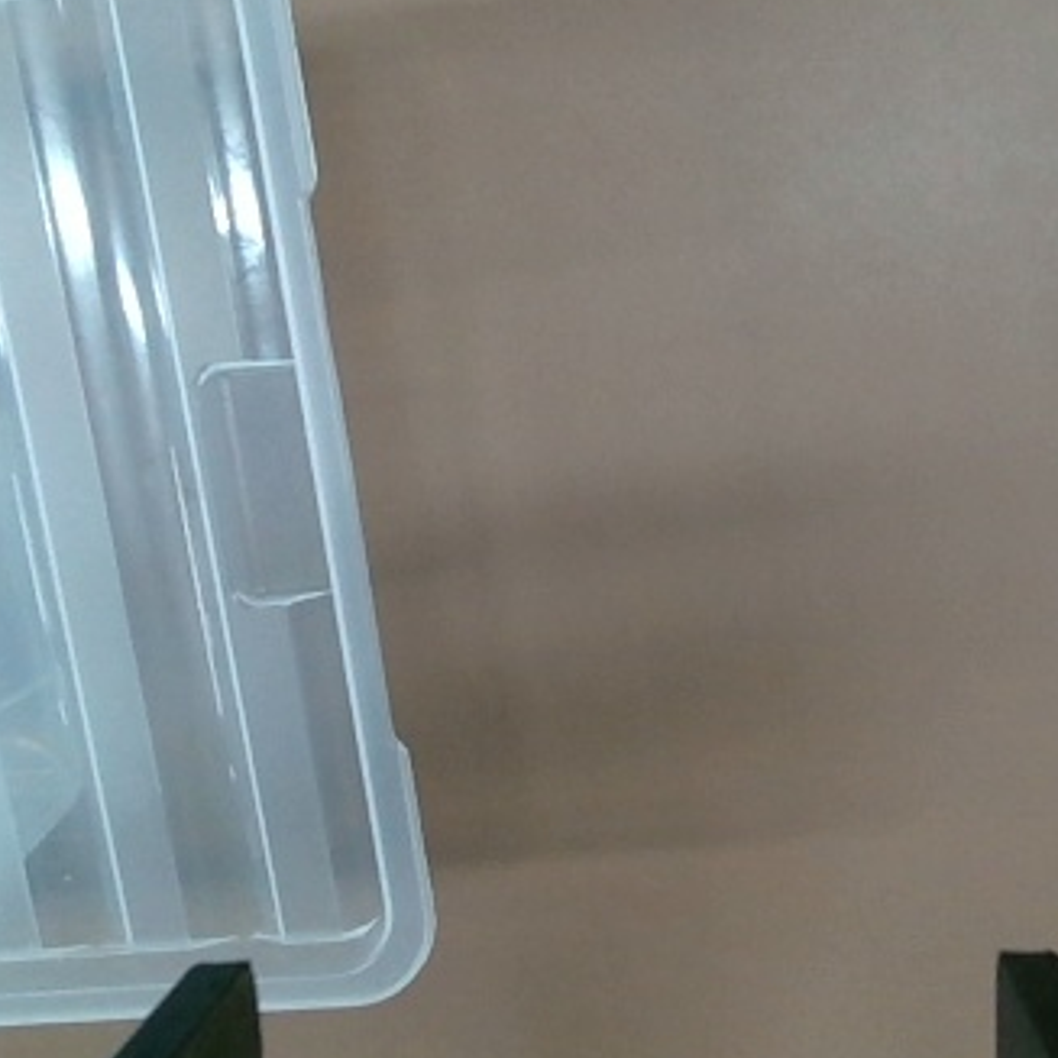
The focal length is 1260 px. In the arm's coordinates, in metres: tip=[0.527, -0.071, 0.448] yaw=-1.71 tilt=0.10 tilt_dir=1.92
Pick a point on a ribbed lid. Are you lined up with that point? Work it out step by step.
Ribbed lid: pixel (27, 454)
Where the gripper would land: (766, 494)
Gap right in the picture ≈ -0.275 m
Gap up in the picture ≈ 0.038 m
Picture right, in the arm's axes = (cos(yaw), sin(yaw)) = (cos(-1.71), sin(-1.71)) = (-0.139, -0.990)
Picture up, in the arm's axes = (-sin(yaw), cos(yaw)) = (0.990, -0.139)
Move = gap right × picture right + gap up × picture up = -0.275 × (-0.139, -0.990) + 0.038 × (0.990, -0.139) = (0.076, 0.267) m
Goal = tip + move = (0.527, -0.071) + (0.076, 0.267) = (0.603, 0.196) m
Length of the move = √(0.076² + 0.267²) = 0.278 m
Lined up (within 0.02 m)? 0.278 ≥ 0.02, so no
